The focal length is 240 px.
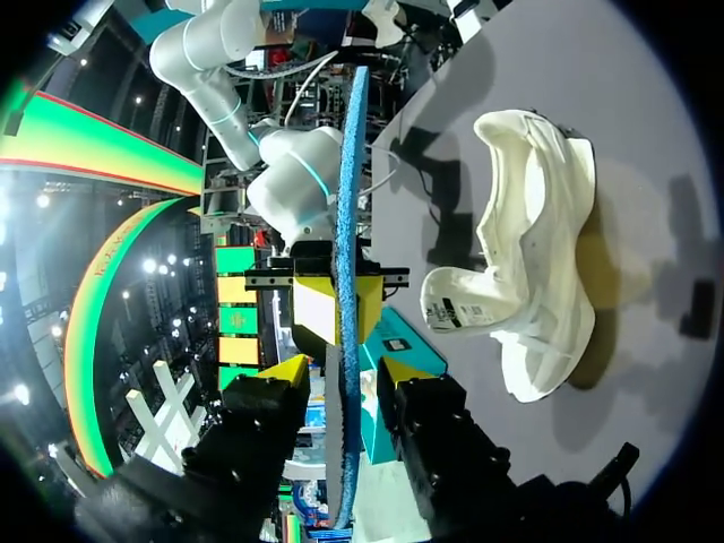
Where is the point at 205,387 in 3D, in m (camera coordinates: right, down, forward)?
(-4.594, 3.611, 5.727)

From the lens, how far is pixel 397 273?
19.8cm

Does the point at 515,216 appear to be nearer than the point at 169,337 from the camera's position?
Yes

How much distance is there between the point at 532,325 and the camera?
5.85 inches

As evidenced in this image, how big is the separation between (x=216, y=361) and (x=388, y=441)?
7.93 meters

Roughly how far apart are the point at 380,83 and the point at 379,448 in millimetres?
3113

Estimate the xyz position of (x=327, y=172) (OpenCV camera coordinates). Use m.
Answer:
(-0.037, -0.138, 0.317)

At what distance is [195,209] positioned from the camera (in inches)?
207.83

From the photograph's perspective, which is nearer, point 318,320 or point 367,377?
point 318,320

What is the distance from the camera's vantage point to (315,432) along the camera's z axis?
4.81 m

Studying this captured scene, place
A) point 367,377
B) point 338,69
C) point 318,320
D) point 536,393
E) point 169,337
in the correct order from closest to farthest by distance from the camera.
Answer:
1. point 318,320
2. point 536,393
3. point 367,377
4. point 338,69
5. point 169,337

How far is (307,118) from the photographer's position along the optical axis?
207.6 cm

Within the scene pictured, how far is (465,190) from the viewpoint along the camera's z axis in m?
0.36

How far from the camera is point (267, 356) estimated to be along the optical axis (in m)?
6.78

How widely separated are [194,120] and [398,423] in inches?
303.17

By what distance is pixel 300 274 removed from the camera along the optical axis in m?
0.18

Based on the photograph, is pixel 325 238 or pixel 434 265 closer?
pixel 325 238

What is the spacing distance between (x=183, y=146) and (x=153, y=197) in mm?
1911

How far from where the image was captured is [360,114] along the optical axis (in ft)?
0.27

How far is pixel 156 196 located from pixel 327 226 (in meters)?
6.08

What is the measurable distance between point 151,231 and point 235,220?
3.59 metres

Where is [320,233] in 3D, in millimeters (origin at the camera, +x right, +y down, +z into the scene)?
(-40, -44, 283)

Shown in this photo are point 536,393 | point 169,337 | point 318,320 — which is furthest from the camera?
point 169,337
